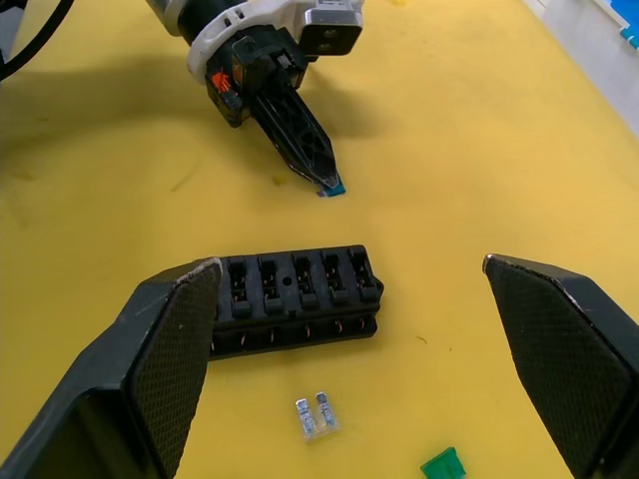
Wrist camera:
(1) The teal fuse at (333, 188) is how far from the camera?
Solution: It's 0.264 metres away.
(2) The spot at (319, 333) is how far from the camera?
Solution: It's 0.198 metres away.
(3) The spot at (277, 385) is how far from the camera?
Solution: It's 0.190 metres away.
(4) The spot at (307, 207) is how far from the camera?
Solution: It's 0.254 metres away.
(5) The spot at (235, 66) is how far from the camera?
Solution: It's 0.227 metres away.
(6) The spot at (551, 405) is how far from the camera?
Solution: It's 0.077 metres away.
